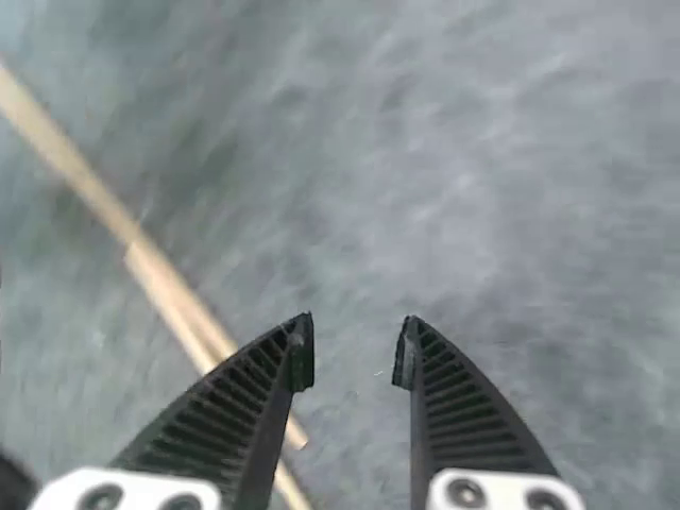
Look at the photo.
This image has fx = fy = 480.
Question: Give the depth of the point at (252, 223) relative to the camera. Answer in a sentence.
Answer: I'd estimate 19.0 centimetres.

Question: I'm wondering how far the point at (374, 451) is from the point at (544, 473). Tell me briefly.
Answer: 12.0 centimetres

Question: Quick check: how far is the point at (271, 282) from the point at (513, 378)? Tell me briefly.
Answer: Best guess: 10.3 centimetres.

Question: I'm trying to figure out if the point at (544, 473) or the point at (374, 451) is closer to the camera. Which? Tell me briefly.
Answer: The point at (544, 473).

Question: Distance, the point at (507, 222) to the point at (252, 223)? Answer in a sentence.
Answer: That's roughly 10.1 centimetres.

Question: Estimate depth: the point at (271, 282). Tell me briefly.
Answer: Roughly 19.0 centimetres.

